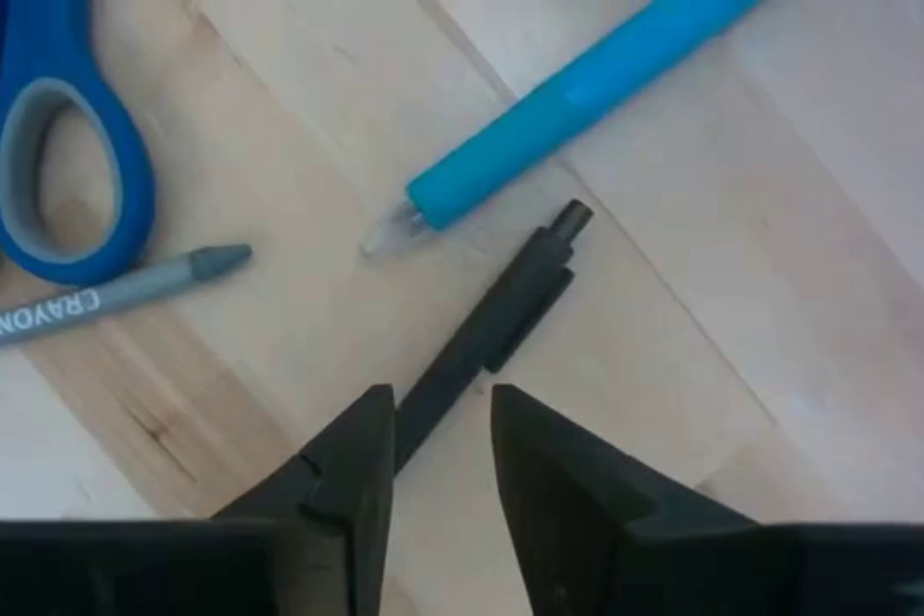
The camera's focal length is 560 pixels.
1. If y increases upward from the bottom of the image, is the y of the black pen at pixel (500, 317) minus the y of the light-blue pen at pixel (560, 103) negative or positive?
negative
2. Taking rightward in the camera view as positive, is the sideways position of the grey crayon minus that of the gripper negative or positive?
negative
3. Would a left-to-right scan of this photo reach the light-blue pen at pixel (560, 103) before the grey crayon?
no
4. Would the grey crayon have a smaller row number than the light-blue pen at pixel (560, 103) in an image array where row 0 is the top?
no
